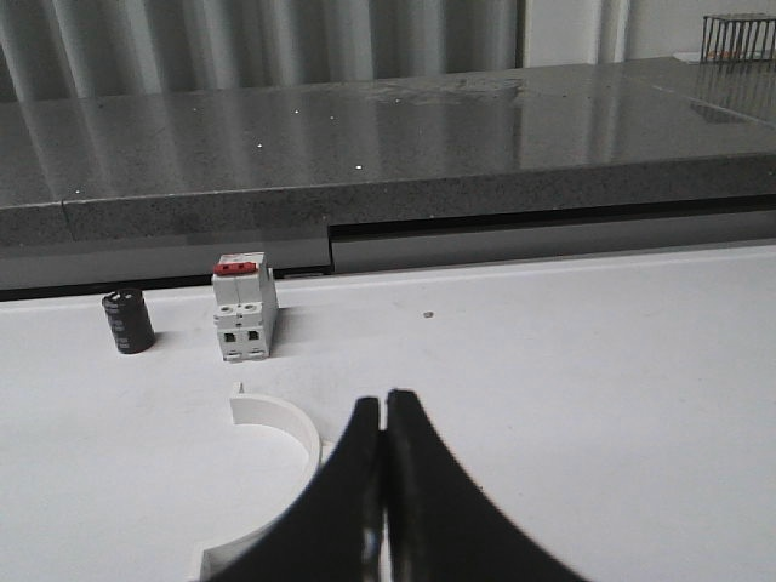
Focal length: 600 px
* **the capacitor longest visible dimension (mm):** 52
